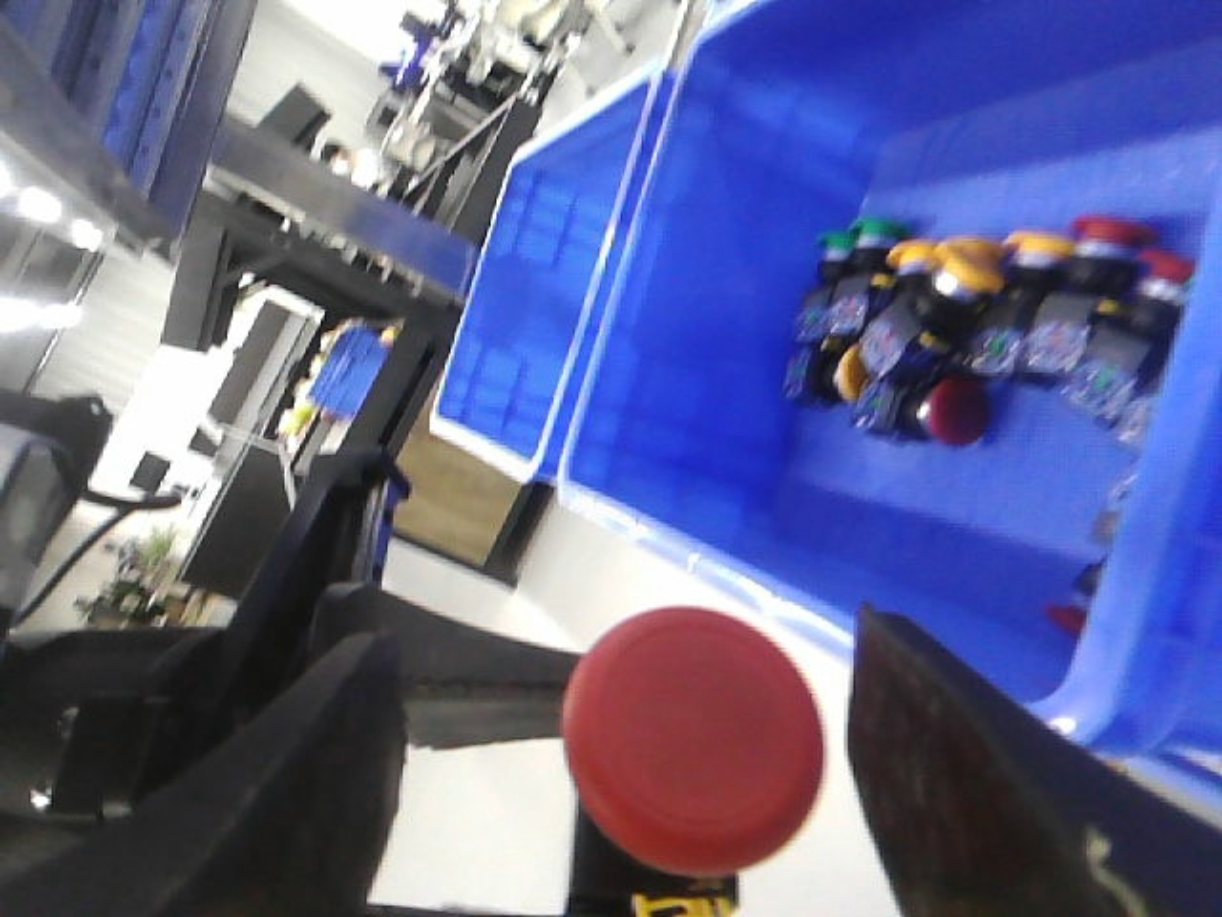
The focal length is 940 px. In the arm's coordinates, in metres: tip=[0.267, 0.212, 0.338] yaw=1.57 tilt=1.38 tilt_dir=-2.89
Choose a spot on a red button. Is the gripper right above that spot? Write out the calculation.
Red button: pixel (694, 734)
Spot straight below the gripper: (808, 777)
Gap right in the picture ≈ -0.009 m
Gap up in the picture ≈ 0.007 m
Picture right, in the arm's axes = (cos(yaw), sin(yaw)) = (cos(1.57), sin(1.57)) = (0.001, 1.000)
Picture up, in the arm's axes = (-sin(yaw), cos(yaw)) = (-1.000, 0.001)
Move = gap right · picture right + gap up · picture up = -0.009 · (0.001, 1.000) + 0.007 · (-1.000, 0.001) = (-0.007, -0.009) m
Target = tip + move = (0.267, 0.212) + (-0.007, -0.009) = (0.260, 0.203) m
Distance to move = √((-0.007)² + (-0.009)²) = 0.011 m
Lined up (within 0.02 m)? 0.011 < 0.02, so yes
